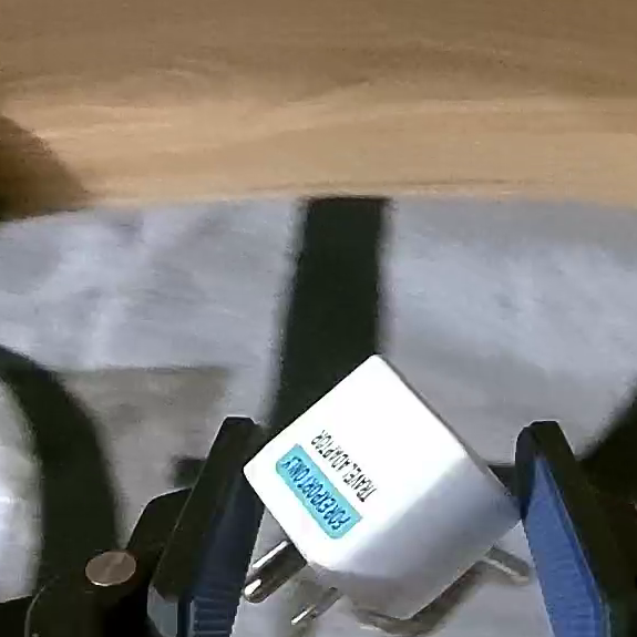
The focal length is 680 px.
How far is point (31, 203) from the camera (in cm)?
36.8
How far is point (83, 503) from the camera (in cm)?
21.8
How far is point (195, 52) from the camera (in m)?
0.31
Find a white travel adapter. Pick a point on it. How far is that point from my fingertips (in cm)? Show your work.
Where the fingertips would meet: pixel (392, 463), depth: about 12.9 cm
White travel adapter: pixel (377, 491), depth: about 9.5 cm
Forward = object depth - fingertip depth = 9.5 - 12.9 = -3.4 cm
Right of the fingertips: about -0.2 cm
Down from the fingertips: about -0.6 cm
Straight-line distance = sqrt(forward^2 + right^2 + down^2) = sqrt((-3.4)^2 + (-0.2)^2 + (-0.6)^2) = 3.5 cm
